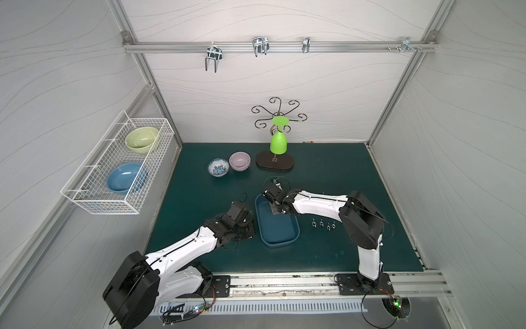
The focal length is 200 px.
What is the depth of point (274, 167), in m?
1.10
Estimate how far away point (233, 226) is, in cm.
65.2
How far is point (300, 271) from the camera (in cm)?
78.5
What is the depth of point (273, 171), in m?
1.11
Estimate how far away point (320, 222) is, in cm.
91.0
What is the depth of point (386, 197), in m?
1.01
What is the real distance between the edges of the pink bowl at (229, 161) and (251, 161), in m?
0.12
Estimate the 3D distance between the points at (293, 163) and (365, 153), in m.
0.46
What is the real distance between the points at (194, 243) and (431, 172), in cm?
92.2
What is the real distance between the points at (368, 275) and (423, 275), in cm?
34.3
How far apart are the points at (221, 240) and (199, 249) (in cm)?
8.0
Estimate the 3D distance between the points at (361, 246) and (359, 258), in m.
0.12
